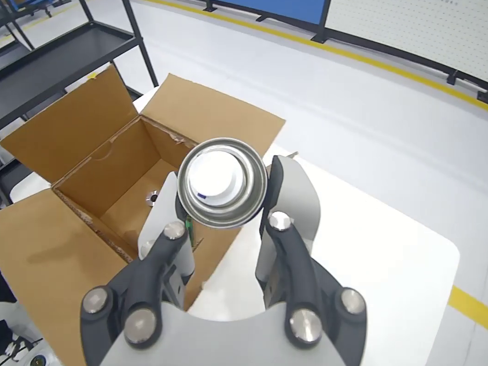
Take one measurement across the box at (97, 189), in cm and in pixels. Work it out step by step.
Actual size ≈ 44.8 cm
Edge pixels: (14, 293), (186, 80)
Size in pixels = √((186 - 14)² + (293 - 80)²) = 274 px
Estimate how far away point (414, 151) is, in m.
1.338
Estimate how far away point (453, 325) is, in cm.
83.7
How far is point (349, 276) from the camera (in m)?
0.437
